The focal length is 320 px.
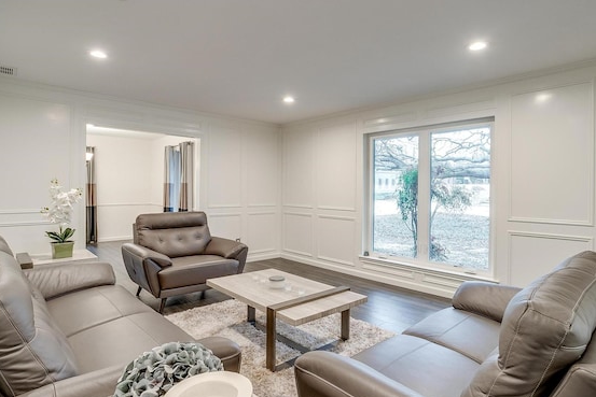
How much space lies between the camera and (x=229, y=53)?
2886 millimetres

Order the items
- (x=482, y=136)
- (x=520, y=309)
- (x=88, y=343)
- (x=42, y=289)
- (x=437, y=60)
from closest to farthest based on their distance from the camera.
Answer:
(x=520, y=309) < (x=88, y=343) < (x=42, y=289) < (x=437, y=60) < (x=482, y=136)

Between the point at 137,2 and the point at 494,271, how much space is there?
4093 millimetres

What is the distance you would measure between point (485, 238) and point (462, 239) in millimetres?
255

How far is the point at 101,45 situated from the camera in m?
2.78

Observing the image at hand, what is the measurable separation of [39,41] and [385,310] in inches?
158

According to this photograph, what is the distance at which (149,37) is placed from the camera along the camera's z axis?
2608mm

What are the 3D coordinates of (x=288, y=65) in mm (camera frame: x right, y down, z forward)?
(-91, -1302, 3140)

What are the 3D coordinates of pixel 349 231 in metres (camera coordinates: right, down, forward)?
(0.80, 0.51, 4.98)

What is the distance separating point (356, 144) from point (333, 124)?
23.1 inches

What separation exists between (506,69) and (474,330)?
2628mm

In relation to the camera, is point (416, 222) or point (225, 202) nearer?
point (416, 222)

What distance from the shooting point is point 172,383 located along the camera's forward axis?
754 millimetres

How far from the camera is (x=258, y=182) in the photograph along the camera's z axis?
5.91 meters

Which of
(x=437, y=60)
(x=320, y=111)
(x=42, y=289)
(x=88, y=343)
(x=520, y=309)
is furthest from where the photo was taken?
(x=320, y=111)

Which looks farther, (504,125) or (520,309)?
(504,125)

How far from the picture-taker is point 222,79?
3568mm

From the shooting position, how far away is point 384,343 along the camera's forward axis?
1725mm

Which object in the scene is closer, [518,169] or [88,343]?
[88,343]

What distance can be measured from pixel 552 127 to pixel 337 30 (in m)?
2.37

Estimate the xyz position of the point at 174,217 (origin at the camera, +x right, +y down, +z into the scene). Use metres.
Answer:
(-1.56, 0.24, 4.16)

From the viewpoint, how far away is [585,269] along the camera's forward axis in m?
1.18

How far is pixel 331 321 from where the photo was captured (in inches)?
121
